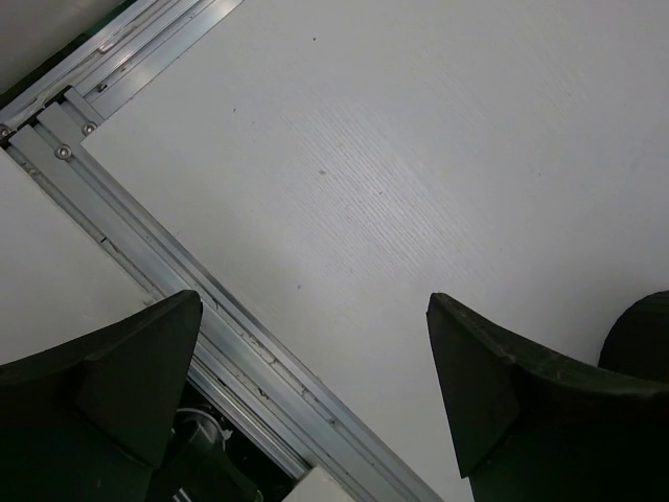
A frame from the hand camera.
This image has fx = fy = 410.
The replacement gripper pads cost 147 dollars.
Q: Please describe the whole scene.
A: The view looks down on a pale, flat surface with a few small dark specks, bordered by metal rails running diagonally. Two dark gripper fingers reach in from the lower left and lower right, with nothing held between them. A dark rounded shape sits at the right edge, and some dark items can be seen in a gap at the bottom left.
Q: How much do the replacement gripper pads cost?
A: 147 dollars
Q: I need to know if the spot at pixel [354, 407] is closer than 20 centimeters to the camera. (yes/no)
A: no
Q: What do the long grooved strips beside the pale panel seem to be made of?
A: Metal, probably aluminium
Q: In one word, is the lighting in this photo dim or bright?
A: Dim
